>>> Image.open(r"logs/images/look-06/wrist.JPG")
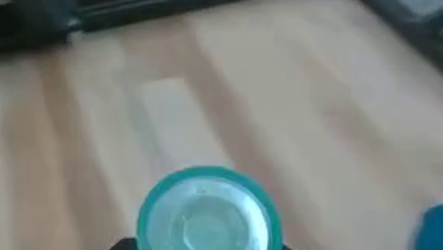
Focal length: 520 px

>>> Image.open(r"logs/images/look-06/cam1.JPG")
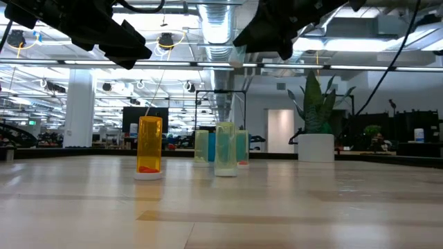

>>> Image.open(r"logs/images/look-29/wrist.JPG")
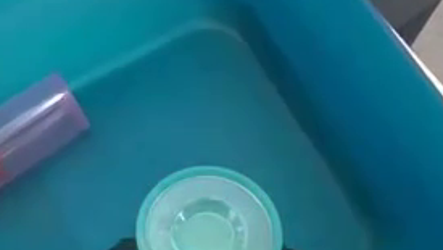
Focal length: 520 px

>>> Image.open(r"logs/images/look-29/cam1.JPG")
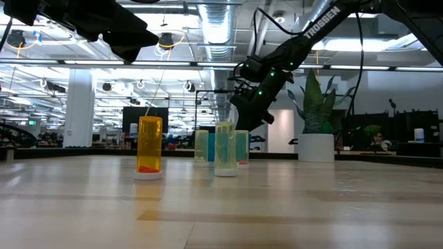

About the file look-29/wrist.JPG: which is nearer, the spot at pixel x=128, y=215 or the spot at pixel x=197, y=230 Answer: the spot at pixel x=197, y=230
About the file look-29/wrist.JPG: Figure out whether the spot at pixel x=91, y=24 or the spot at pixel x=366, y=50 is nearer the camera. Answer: the spot at pixel x=366, y=50
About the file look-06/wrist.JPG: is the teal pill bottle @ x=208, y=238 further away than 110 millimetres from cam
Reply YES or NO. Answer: NO
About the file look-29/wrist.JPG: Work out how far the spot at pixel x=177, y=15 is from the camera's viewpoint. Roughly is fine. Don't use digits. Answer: one hundred ninety-one millimetres
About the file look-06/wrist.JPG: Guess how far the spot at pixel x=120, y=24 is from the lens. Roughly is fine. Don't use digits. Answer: five hundred fifty-eight millimetres
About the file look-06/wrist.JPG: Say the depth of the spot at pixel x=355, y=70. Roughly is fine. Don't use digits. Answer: five hundred fifteen millimetres
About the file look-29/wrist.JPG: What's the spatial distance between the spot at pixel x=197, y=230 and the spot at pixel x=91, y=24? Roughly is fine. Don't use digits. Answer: one hundred eight millimetres
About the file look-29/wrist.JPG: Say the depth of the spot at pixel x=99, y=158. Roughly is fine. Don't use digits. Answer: one hundred eighty-three millimetres
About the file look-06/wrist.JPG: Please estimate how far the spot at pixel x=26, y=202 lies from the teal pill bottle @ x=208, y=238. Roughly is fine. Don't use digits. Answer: three hundred thirty-one millimetres
